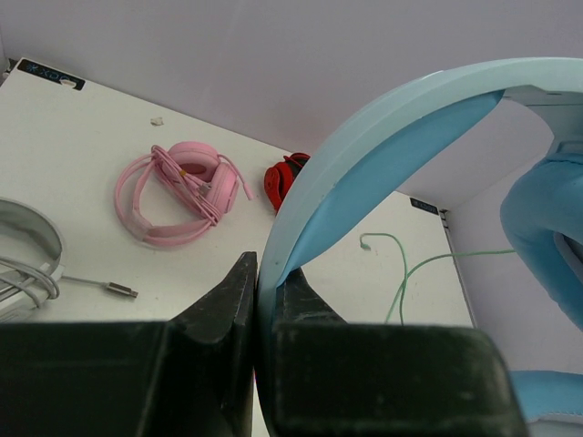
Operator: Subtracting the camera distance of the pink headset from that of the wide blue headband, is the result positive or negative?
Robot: negative
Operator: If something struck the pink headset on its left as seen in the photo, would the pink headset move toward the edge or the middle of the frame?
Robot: the middle
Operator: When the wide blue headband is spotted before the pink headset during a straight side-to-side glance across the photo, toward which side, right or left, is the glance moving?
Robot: left
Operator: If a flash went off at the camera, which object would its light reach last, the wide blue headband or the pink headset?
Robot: the pink headset
